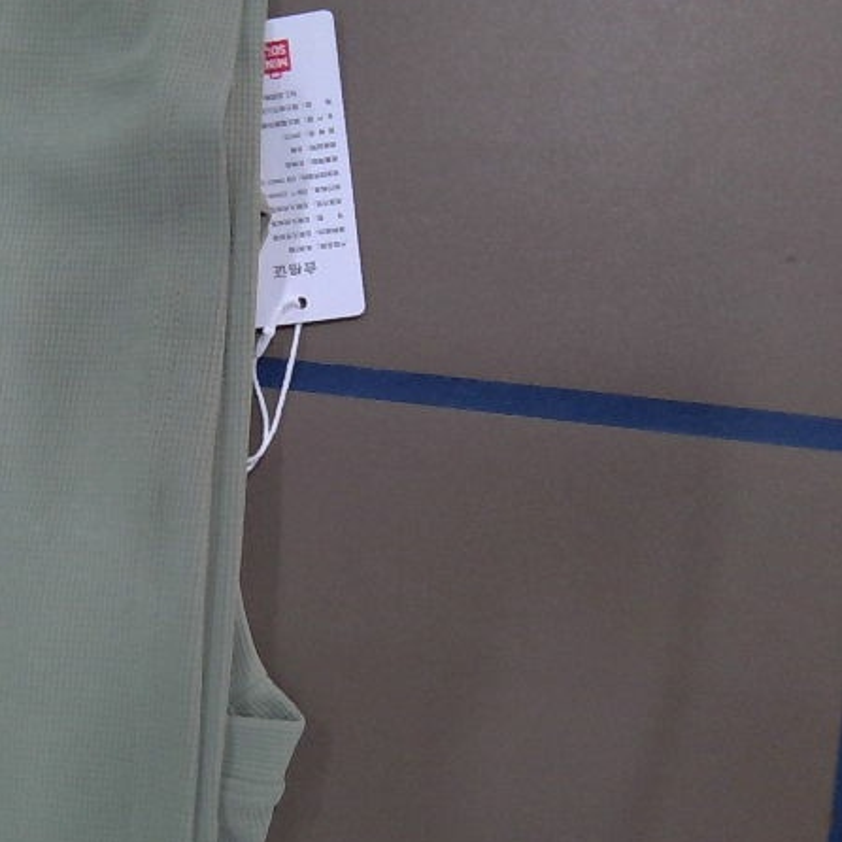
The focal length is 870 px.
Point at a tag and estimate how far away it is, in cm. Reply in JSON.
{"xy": [312, 248], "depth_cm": 27.9}
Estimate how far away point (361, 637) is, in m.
0.271
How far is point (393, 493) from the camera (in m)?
0.272
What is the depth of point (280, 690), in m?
0.273
